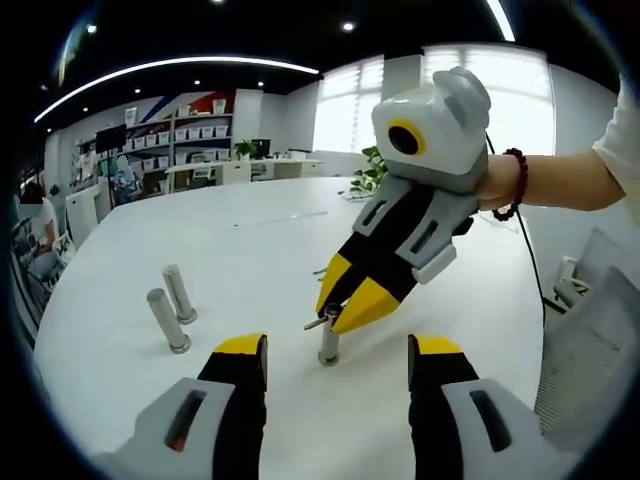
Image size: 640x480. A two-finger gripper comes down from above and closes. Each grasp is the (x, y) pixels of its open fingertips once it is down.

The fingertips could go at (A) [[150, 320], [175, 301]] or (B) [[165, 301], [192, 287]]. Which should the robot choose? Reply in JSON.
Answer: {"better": "B", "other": "finger_hits_object"}

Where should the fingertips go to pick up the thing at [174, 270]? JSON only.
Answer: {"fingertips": [[155, 292], [201, 295]]}

